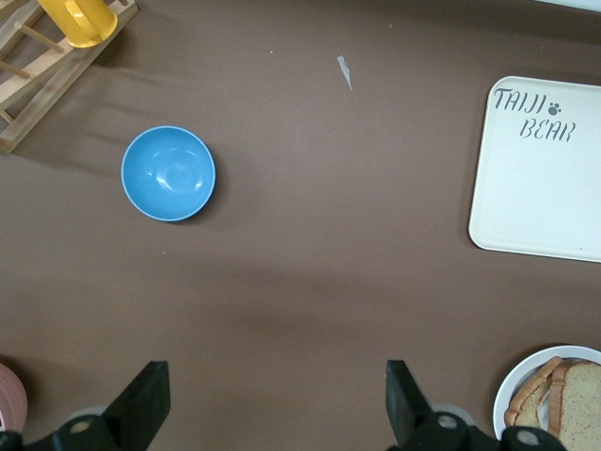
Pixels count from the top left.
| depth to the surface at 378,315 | 58.1 centimeters |
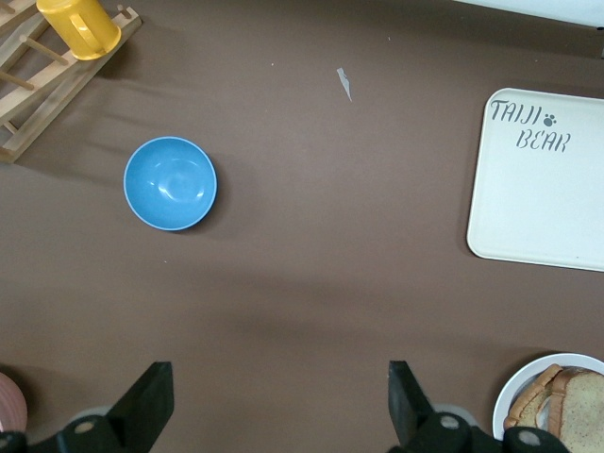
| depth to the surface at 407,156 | 57.0 centimeters |
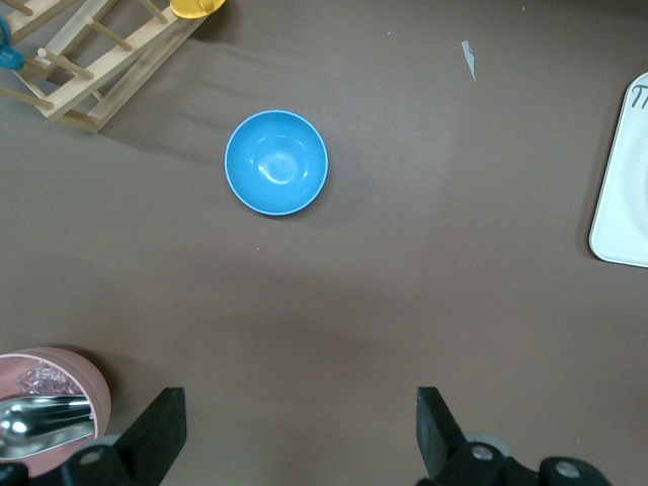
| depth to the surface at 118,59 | 47.3 centimeters |
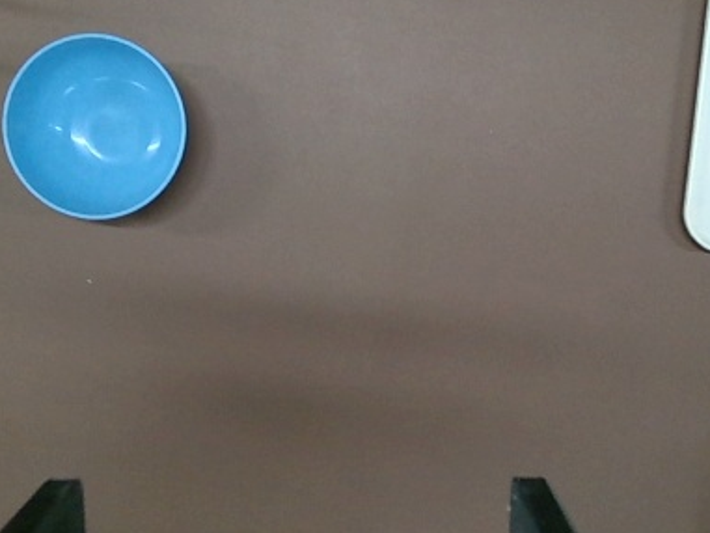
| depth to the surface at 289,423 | 59.6 centimeters |
